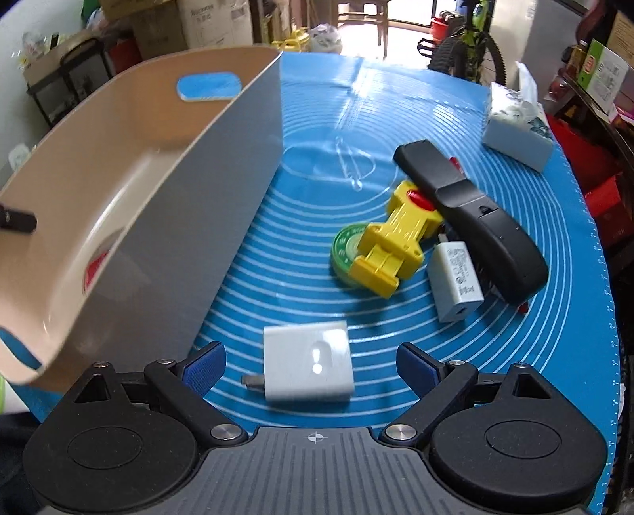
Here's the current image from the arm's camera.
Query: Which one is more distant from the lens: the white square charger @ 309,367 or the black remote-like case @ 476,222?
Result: black remote-like case
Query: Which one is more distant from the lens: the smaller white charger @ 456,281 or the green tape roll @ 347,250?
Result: green tape roll
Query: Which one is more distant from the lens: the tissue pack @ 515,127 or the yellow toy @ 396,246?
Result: tissue pack
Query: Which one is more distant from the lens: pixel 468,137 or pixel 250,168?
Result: pixel 468,137
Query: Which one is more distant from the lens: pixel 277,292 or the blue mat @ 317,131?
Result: blue mat @ 317,131
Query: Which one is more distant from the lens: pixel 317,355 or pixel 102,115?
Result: pixel 102,115
